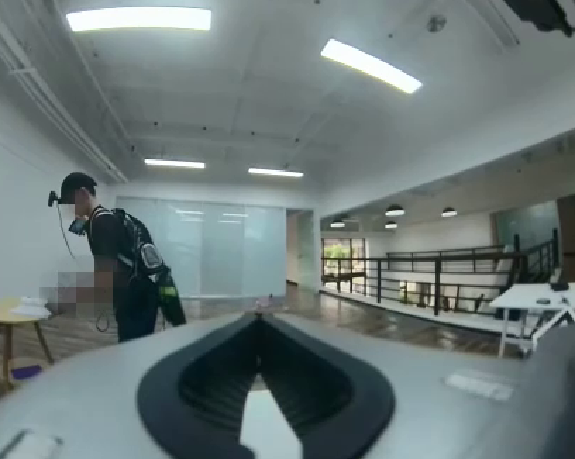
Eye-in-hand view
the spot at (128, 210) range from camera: 377 cm
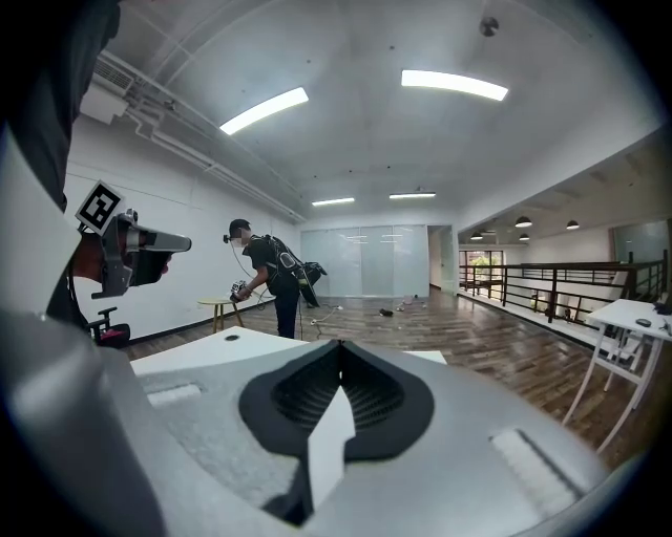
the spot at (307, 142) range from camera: 259 cm
